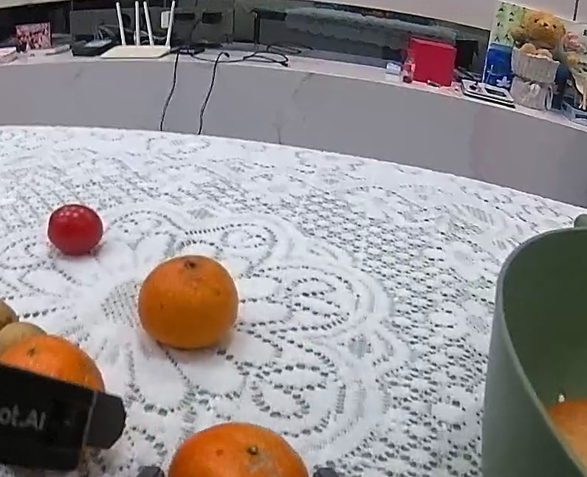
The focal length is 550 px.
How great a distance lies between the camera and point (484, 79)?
160.8 cm

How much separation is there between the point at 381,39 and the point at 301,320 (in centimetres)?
158.9

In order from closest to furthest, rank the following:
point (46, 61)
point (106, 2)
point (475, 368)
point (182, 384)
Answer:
point (182, 384) → point (475, 368) → point (46, 61) → point (106, 2)

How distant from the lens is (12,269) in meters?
0.291

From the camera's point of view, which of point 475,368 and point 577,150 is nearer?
point 475,368

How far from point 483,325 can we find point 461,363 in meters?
0.042

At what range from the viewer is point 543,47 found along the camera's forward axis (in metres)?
1.483

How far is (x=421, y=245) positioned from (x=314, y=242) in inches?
2.86

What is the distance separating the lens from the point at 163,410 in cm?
20.7

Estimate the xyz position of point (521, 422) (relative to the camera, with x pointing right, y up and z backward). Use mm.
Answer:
(55, -41, -118)

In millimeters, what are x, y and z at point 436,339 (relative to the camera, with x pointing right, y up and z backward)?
(72, -48, -267)

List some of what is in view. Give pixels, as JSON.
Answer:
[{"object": "lace cloth", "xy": [323, 266]}]

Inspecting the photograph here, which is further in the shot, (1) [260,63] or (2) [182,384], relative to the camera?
(1) [260,63]

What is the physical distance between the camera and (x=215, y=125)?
1585 mm

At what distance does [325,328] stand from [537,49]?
1541mm

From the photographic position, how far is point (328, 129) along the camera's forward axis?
153.6 cm

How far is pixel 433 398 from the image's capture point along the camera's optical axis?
228 millimetres

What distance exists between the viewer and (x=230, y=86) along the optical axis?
152.5 centimetres
